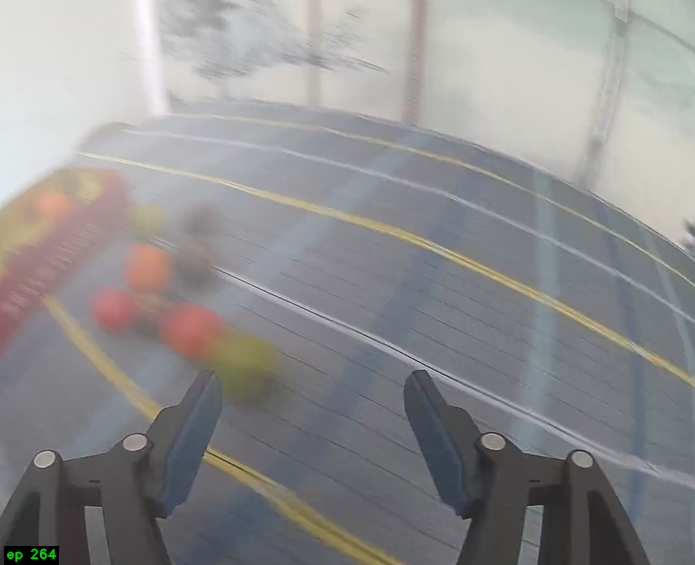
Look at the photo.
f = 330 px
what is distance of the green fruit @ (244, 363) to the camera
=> 14.8 centimetres
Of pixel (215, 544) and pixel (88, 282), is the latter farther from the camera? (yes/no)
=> yes
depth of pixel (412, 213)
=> 31.1 centimetres
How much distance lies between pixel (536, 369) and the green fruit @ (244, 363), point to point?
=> 18.0 centimetres
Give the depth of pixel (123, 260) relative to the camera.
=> 23.8 centimetres
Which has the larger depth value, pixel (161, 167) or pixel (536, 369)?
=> pixel (161, 167)
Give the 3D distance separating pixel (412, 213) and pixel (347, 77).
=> 87.5 centimetres
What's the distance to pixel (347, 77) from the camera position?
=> 94.3 centimetres
